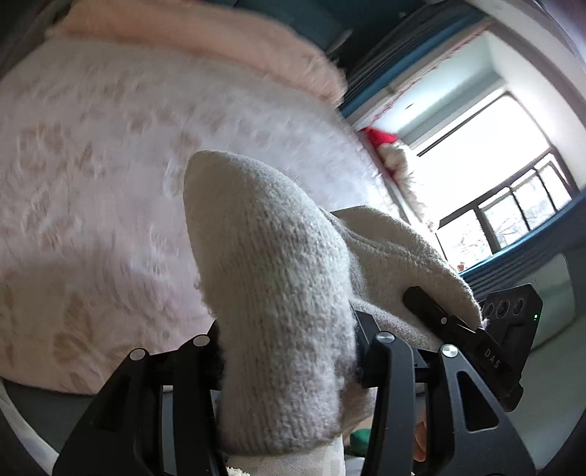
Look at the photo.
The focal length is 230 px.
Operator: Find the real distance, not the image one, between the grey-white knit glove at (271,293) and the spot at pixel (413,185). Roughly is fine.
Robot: About 1953 millimeters
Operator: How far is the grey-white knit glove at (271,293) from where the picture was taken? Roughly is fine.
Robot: About 73 millimeters
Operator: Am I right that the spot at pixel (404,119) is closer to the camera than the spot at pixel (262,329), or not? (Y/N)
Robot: N
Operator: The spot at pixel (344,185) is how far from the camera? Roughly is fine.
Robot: About 790 millimeters
